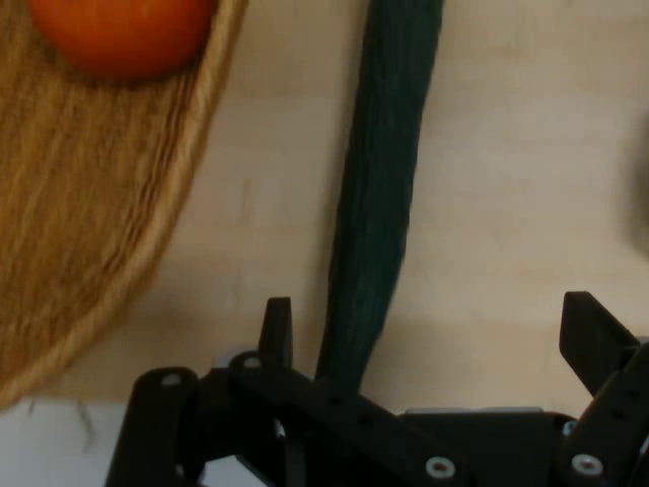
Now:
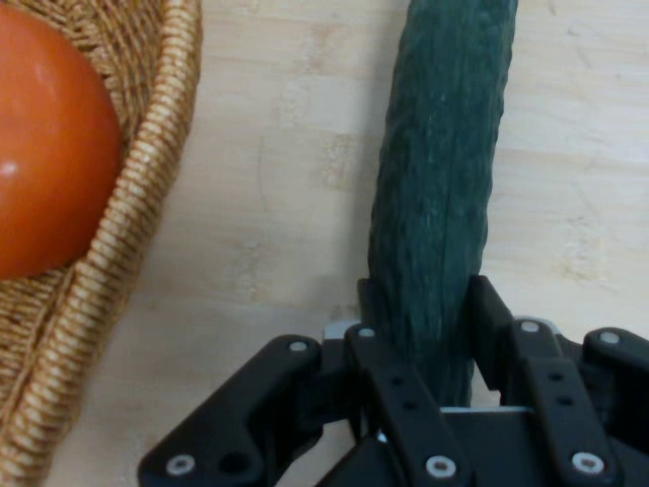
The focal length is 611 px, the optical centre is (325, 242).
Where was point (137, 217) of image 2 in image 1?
[239, 8]
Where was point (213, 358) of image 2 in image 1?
[279, 131]
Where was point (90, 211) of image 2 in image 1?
[200, 28]
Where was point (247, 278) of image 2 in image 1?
[294, 82]
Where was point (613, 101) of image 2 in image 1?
out of view
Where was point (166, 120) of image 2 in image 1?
out of view
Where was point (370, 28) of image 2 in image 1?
out of view
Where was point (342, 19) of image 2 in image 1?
out of view
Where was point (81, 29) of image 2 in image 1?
out of view
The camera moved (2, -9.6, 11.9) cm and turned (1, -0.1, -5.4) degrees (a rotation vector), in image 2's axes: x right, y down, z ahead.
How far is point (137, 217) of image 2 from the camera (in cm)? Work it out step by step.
In image 1: (239, 8)
Lens distortion: small
With the camera's turn undone = (239, 8) rotated by (-1, 0.1, 5.4) degrees = (262, 13)
Parallax in y = 13 - 217 = -204 px
Pixels from centre = 13 - 242 = -229 px
Depth = (focal length × move down - pixels from centre × move ahead) / parallax = (611 × (-9.6) - (-229) × 11.9) / (-204) = (-5865.6 - (-2725.1)) / (-204) = -3140.5 / (-204) = 15.4 cm
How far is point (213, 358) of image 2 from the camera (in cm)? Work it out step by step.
In image 1: (279, 131)
Lens distortion: small
With the camera's turn undone = (279, 131) rotated by (-1, 0.1, 5.4) degrees = (290, 138)
Parallax in y = 138 - 358 = -220 px
Pixels from centre = 138 - 242 = -104 px
Depth = (focal length × move down - pixels from centre × move ahead) / parallax = (611 × (-9.6) - (-104) × 11.9) / (-220) = (-5865.6 - (-1237.6)) / (-220) = -4628 / (-220) = 21.0 cm
